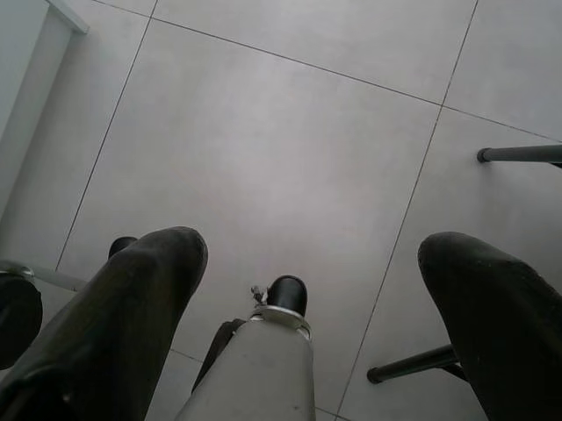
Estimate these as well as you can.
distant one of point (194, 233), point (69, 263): point (69, 263)
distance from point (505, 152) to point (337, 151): 270 mm
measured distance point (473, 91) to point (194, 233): 676 mm
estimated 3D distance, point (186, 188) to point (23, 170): 323 mm
